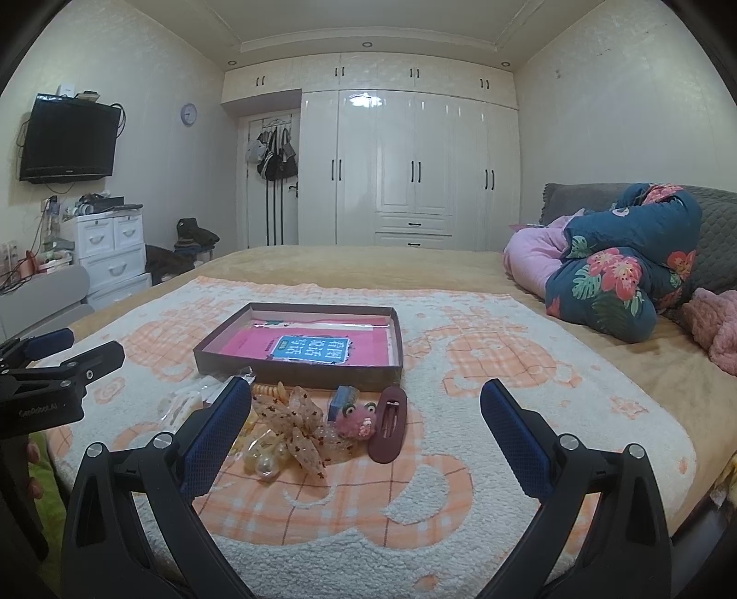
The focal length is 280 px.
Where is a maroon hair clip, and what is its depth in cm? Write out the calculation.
Location: (389, 424)
Edge pixels: (375, 421), (405, 428)
Size in the image = sqrt((405 - 375)^2 + (428 - 421)^2) = 31 px
True size ≈ 3.0 cm
Distance from the camera = focal length * true size / size in the image = 280 * 3.0 / 31 = 27.1 cm
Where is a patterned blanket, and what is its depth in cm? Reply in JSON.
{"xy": [461, 415], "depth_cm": 29.4}
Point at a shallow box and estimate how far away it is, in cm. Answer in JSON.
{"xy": [295, 369], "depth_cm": 34.8}
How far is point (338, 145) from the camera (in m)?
2.532
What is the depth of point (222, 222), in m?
2.950
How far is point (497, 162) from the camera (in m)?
2.495
